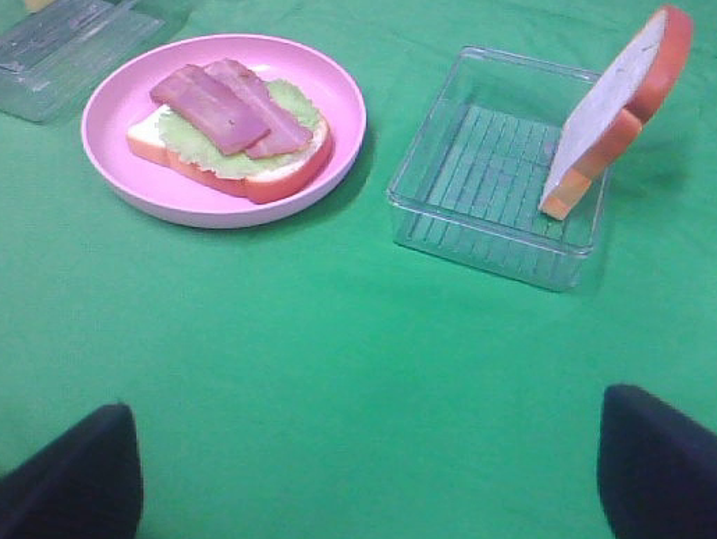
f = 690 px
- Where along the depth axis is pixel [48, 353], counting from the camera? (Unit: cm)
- approximately 41.3 cm
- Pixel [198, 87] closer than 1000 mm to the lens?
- yes
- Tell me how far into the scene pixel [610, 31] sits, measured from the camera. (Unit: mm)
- approximately 665 mm
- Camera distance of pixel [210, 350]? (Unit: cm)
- approximately 41.8 cm
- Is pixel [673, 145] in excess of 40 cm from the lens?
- yes
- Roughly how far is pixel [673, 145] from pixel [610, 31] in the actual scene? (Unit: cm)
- approximately 16.8 cm
